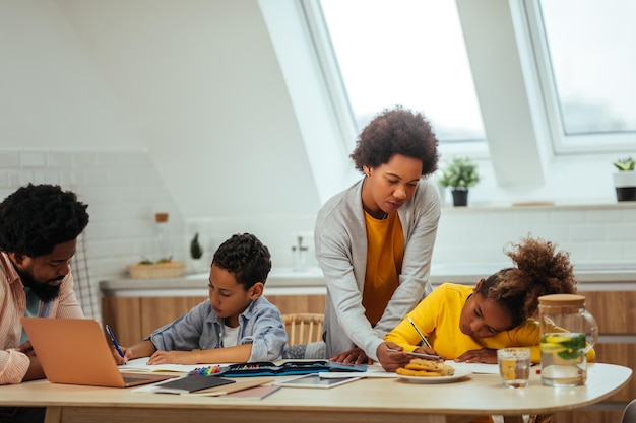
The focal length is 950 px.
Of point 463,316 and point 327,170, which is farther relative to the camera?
point 327,170

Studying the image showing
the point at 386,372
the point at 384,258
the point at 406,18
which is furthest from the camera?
the point at 406,18

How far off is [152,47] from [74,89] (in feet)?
1.56

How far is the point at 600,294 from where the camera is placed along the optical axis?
4316mm

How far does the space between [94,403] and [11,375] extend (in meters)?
0.47

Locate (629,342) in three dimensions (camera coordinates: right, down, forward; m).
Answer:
(1.42, 0.60, 4.31)

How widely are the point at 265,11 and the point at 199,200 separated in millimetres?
1335

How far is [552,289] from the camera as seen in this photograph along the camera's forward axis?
2.77 metres

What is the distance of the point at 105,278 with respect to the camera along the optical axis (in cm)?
509

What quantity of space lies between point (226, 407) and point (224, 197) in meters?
3.11

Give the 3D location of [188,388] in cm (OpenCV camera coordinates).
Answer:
(-36, 49, 260)

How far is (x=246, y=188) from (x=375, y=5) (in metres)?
1.25

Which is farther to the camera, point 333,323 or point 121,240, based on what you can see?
point 121,240

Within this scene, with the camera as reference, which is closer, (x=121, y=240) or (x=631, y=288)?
(x=631, y=288)

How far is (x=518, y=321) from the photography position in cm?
283

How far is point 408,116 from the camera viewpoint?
3.07m

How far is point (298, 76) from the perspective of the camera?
5059mm

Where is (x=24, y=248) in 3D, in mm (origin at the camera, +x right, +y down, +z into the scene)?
(-887, 111, 2863)

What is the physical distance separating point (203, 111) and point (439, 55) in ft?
4.36

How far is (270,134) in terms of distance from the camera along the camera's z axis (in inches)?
201

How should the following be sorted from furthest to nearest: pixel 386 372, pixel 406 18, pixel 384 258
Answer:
1. pixel 406 18
2. pixel 384 258
3. pixel 386 372

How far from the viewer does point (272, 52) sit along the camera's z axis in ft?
15.6

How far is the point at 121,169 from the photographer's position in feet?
17.0
